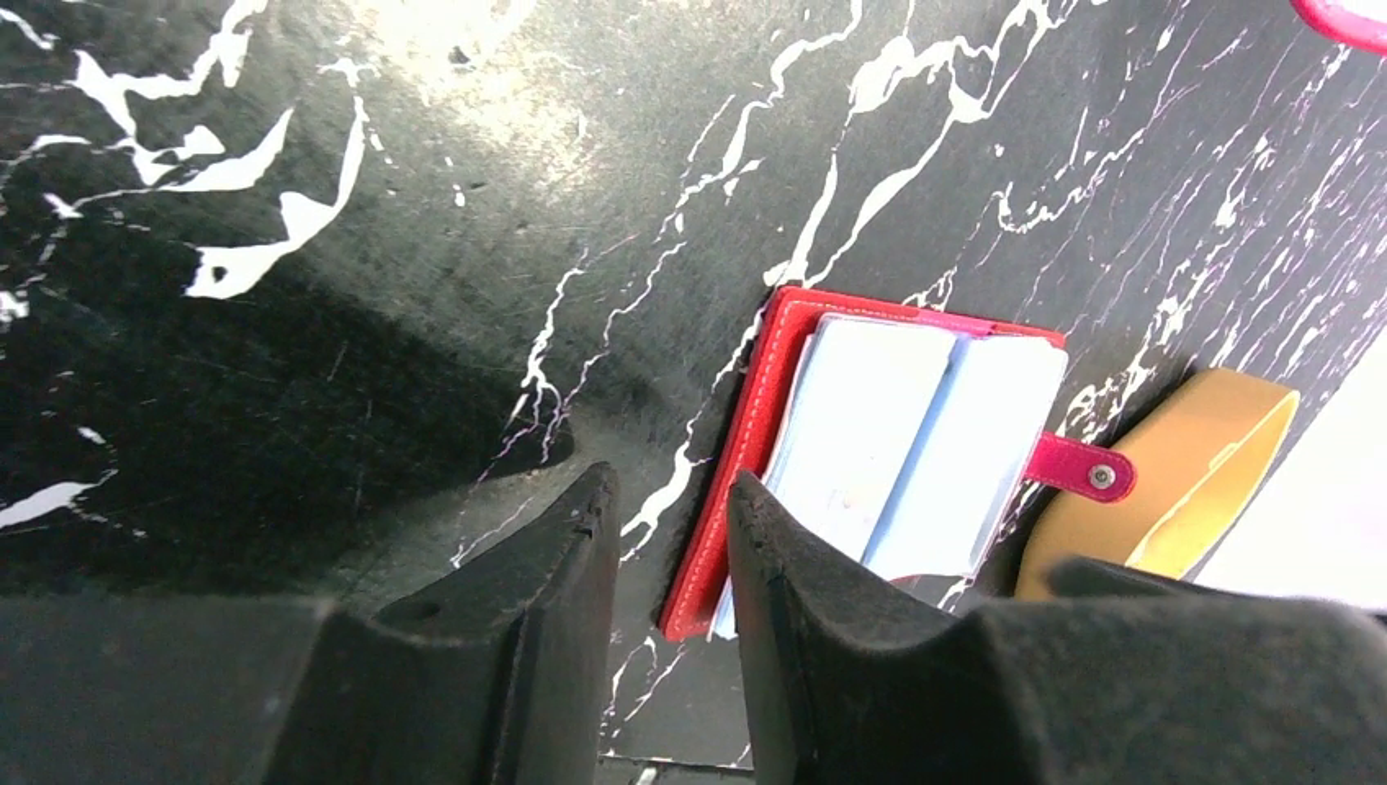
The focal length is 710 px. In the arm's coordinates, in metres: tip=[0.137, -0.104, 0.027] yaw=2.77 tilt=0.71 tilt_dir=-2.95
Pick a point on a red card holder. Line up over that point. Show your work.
Red card holder: at (1077, 466)
Going straight down, the gripper lands at: (627, 447)
Offset right in the image ≈ 0.190 m
Offset up in the image ≈ -0.071 m
Image right, in the arm's axes = (cos(yaw), sin(yaw)) = (cos(2.77), sin(2.77)) = (-0.932, 0.363)
Image up, in the arm's axes = (-sin(yaw), cos(yaw)) = (-0.363, -0.932)
Move = offset right · image right + offset up · image up = 0.190 · (-0.932, 0.363) + (-0.071) · (-0.363, -0.932) = (-0.151, 0.135) m
Goal = tip + move = (0.137, -0.104) + (-0.151, 0.135) = (-0.014, 0.031) m
Distance to move = √((-0.151)² + 0.135²) = 0.203 m
Already lined up (within 0.02 m)? 0.203 ≥ 0.02, so no
